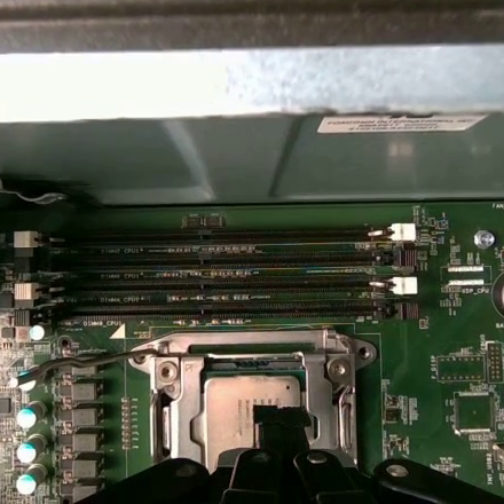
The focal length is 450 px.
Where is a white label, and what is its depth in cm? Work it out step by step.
Position in the image: (403, 125)
Endpoints: (320, 125), (478, 121)
Size in the image = √((478 − 320)² + (125 − 121)²) = 158 px
Physical size ≈ 3.0 cm
Depth = focal length × physical size / size in the image = 450 × 3.0 / 158 = 8.5 cm
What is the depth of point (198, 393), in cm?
18.1
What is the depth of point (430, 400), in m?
0.188
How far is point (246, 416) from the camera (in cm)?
17.9
